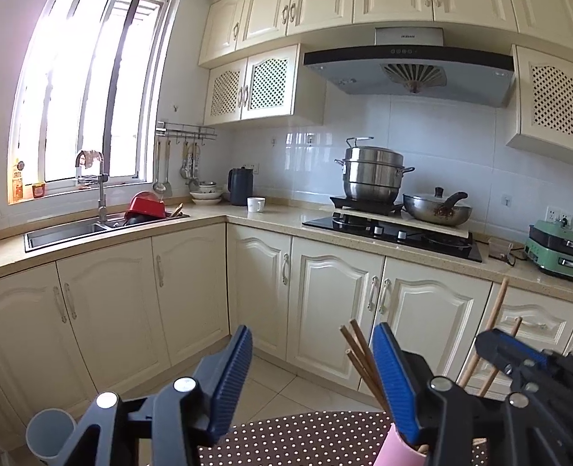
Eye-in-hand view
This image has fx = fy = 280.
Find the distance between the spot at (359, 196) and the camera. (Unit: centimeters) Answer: I'd estimate 120.5 centimeters.
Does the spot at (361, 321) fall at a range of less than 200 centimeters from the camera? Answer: Yes
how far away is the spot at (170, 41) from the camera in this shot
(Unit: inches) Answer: Depth: 54.7 inches.
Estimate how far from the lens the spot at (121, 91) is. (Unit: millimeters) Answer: Around 1344 millimeters.
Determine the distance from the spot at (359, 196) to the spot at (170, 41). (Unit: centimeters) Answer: That's roughly 157.4 centimeters.
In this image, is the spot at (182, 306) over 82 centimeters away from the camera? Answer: Yes
